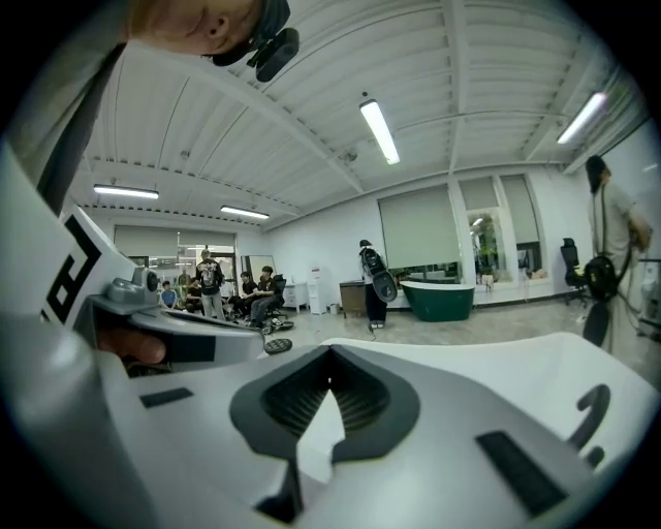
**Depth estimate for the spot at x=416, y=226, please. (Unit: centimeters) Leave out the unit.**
305.8

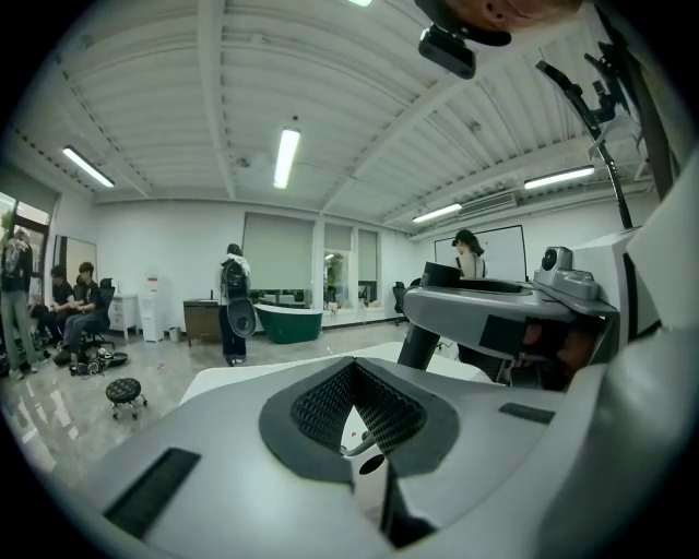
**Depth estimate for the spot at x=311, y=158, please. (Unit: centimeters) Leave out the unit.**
212.9

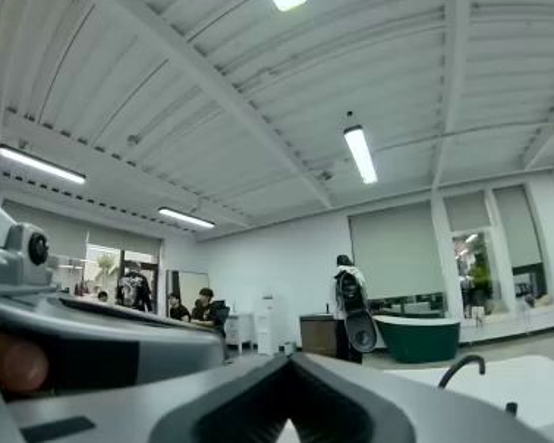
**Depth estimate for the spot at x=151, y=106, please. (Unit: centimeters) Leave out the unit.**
198.4

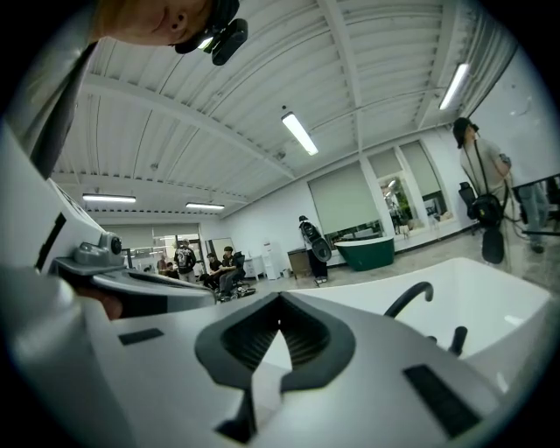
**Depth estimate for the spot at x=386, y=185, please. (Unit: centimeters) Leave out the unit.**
277.8

